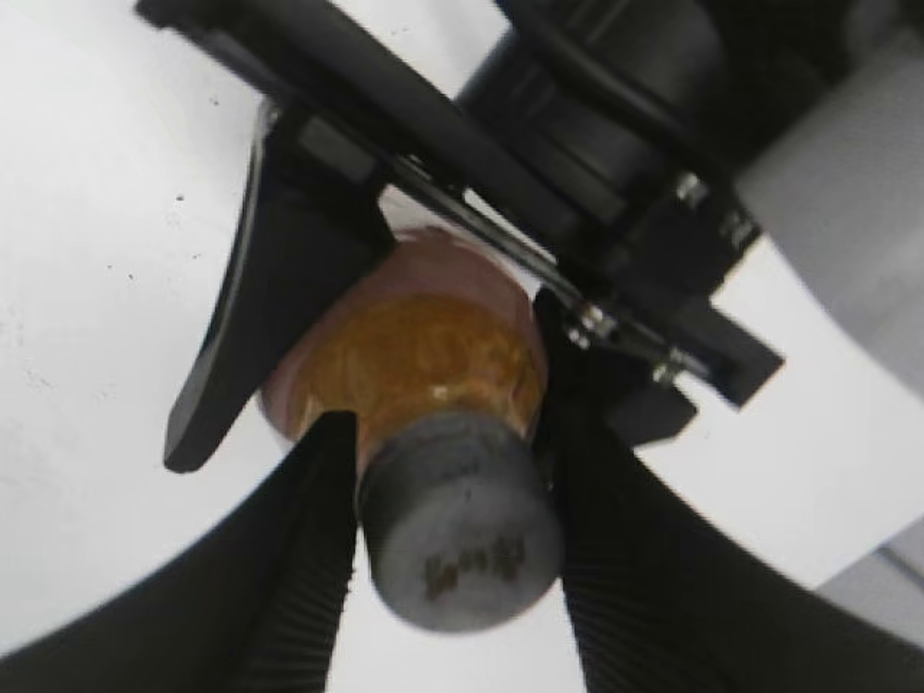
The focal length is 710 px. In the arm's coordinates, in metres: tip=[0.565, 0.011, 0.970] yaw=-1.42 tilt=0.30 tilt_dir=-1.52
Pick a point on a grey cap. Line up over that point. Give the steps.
Grey cap: at (459, 542)
Spot straight below the gripper: (458, 468)
Offset right in the image ≈ -0.008 m
Offset up in the image ≈ 0.007 m, ignoring height (the point only appears below the landing spot because of the viewpoint)
Image right, in the arm's axes = (cos(yaw), sin(yaw)) = (cos(-1.42), sin(-1.42)) = (0.150, -0.989)
Image up, in the arm's axes = (-sin(yaw), cos(yaw)) = (0.989, 0.150)
Move = offset right × image right + offset up × image up = -0.008 × (0.150, -0.989) + 0.007 × (0.989, 0.150) = (0.006, 0.009) m
New position = tip + move = (0.565, 0.011) + (0.006, 0.009) = (0.571, 0.020) m
Length of the move = √(0.006² + 0.009²) = 0.011 m
Lined up to begin with (within 0.02 m)? 0.011 < 0.02, so yes
